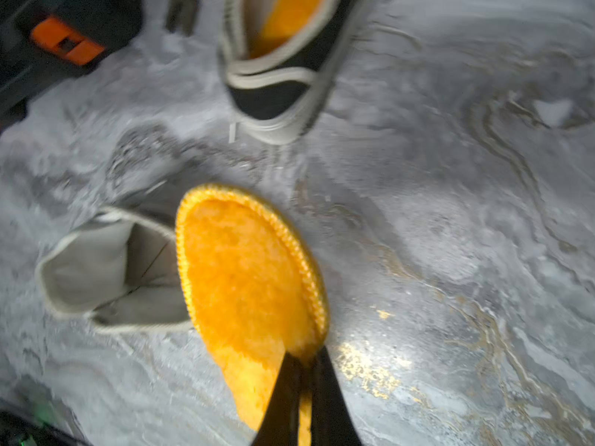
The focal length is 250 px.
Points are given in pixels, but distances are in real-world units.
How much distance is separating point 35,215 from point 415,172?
0.49 metres

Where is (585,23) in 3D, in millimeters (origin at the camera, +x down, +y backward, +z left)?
(-130, -164, -203)

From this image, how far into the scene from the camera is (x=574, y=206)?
16.9 cm

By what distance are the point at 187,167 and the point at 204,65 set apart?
10.1 centimetres

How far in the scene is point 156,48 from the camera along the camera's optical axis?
0.29 m

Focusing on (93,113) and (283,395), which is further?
(93,113)

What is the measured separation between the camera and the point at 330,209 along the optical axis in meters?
0.23

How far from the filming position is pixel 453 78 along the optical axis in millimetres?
191

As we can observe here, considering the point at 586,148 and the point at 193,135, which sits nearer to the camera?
the point at 586,148

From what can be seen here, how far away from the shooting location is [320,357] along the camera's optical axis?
8.4cm

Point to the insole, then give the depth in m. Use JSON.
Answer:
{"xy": [247, 278], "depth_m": 0.111}

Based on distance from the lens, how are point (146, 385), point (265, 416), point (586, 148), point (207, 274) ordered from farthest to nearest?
point (146, 385) → point (586, 148) → point (207, 274) → point (265, 416)

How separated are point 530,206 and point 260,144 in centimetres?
22.8

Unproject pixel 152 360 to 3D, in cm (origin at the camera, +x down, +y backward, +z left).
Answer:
(14.8, -29.9, 16.6)

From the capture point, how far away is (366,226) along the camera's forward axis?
0.22 meters

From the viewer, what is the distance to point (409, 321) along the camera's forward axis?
207 mm

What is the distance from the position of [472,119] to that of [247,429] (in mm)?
339

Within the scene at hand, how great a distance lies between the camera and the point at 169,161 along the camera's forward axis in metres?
0.28
